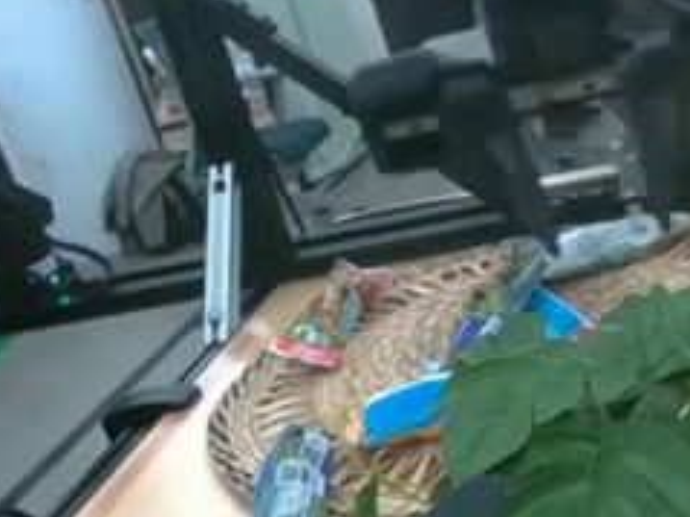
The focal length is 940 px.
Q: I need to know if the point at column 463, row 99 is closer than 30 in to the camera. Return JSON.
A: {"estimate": true}
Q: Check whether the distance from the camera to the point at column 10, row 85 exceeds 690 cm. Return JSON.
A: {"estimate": false}
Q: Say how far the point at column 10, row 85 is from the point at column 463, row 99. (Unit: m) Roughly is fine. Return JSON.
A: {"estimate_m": 4.75}
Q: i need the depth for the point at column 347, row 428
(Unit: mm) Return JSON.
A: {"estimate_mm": 497}
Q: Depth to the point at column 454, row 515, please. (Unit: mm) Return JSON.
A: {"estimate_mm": 91}
